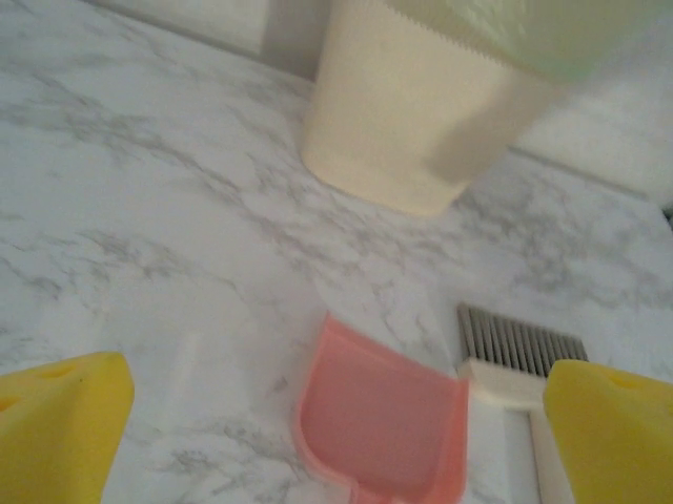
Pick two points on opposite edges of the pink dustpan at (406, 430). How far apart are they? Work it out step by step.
Physical size ≈ 13.7 cm
Edges: (302, 397), (466, 450)
Apparent size = √((466 - 302)² + (450 - 397)²) = 172 px
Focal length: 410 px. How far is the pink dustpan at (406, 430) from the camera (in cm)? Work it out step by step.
Depth = focal length × physical size / apparent size = 410 × 13.7 / 172 = 32.7 cm
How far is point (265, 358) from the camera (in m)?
0.328
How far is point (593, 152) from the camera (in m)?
0.670
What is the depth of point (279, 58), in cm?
58.1
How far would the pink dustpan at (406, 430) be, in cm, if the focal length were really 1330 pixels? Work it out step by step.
Depth = focal length × physical size / apparent size = 1330 × 13.7 / 172 = 105.9 cm
